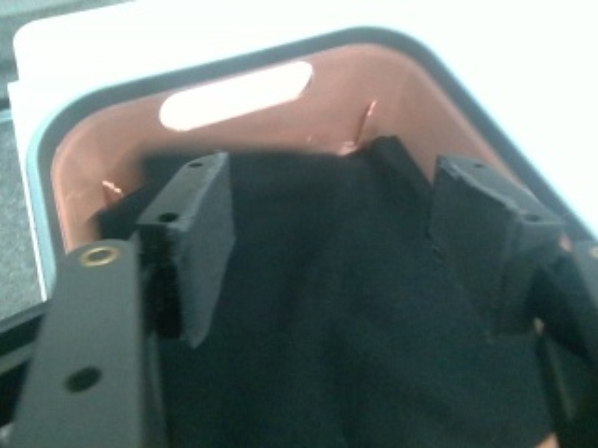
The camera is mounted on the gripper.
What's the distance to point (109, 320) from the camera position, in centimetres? 6.1 cm
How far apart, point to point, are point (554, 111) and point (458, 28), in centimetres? 11.0 cm
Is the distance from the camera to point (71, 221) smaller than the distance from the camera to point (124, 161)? yes
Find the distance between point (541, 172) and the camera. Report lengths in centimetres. 17.1 cm
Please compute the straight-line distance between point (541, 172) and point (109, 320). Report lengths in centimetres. 17.6 cm
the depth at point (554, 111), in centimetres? 31.2 cm
